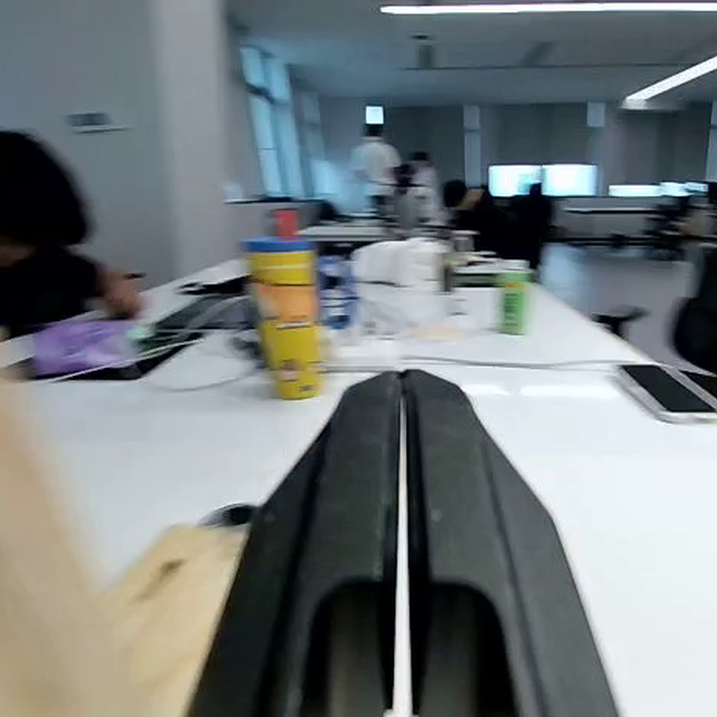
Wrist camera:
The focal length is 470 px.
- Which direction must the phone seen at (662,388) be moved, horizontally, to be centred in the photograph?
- Left.
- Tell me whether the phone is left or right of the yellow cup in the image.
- Right.
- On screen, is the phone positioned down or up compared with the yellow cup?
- Down.
